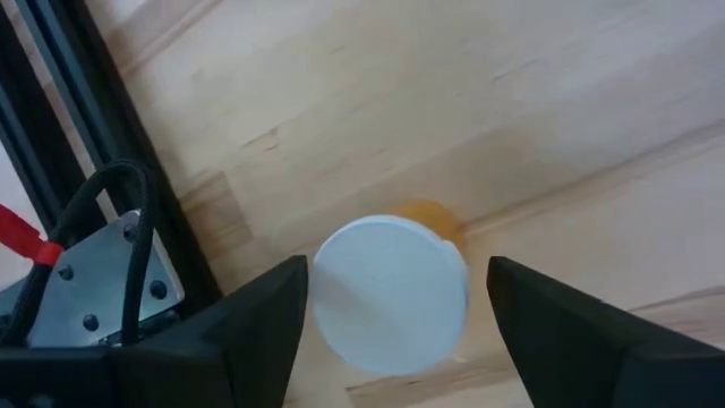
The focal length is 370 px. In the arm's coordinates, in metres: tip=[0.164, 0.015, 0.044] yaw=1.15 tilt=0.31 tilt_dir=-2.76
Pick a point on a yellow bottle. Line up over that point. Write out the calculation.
Yellow bottle: pixel (390, 291)
Going straight down, the gripper lands at: (399, 271)
Error right in the picture ~ -0.001 m
Error up in the picture ~ -0.003 m
Picture right, in the arm's axes = (cos(yaw), sin(yaw)) = (cos(1.15), sin(1.15)) = (0.408, 0.913)
Picture up, in the arm's axes = (-sin(yaw), cos(yaw)) = (-0.913, 0.408)
Move = error right * picture right + error up * picture up = -0.001 * (0.408, 0.913) + (-0.003) * (-0.913, 0.408) = (0.002, -0.002) m
Goal = tip + move = (0.164, 0.015) + (0.002, -0.002) = (0.166, 0.013) m
Distance to move = sqrt(0.002**2 + (-0.002)**2) = 0.003 m
Already lined up (within 0.02 m)? 0.003 < 0.02, so yes
